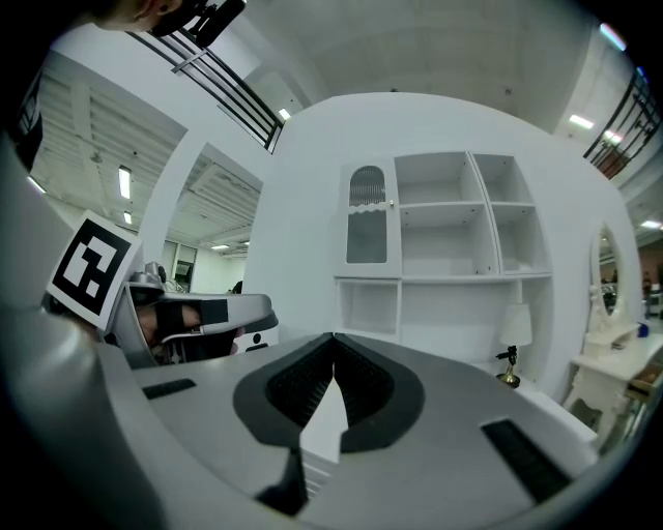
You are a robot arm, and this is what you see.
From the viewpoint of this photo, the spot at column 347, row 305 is 0.81 metres away.
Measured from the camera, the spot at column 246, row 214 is 3.05 metres away.
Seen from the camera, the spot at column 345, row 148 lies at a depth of 1.22 metres.
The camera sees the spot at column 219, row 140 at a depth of 1.15 metres.
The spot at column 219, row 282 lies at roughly 5.88 metres from the camera.
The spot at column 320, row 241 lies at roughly 1.10 metres from the camera.
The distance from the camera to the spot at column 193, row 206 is 2.57 metres.
